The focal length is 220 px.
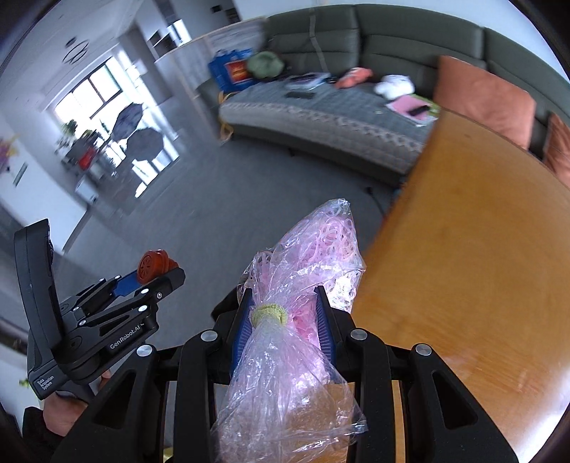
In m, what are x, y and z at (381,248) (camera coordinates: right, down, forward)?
(0.106, 0.008, 0.223)

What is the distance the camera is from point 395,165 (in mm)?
748

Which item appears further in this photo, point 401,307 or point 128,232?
point 128,232

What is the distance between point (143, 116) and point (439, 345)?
4.932 meters

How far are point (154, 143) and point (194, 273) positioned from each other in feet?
8.283

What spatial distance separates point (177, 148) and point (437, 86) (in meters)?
2.411

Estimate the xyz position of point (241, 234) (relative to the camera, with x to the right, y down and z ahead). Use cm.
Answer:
(-23.4, -2.9, 117.4)

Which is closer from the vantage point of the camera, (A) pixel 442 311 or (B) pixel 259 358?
(B) pixel 259 358

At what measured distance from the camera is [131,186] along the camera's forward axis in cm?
201.8

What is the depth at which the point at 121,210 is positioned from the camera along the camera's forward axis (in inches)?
71.70

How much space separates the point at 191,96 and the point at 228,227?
109.1cm

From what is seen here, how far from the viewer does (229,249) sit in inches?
45.23

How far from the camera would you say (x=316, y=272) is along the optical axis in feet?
0.407

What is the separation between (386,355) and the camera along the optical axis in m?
0.062

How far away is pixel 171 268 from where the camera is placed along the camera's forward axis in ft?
0.581

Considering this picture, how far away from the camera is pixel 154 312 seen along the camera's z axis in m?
0.120
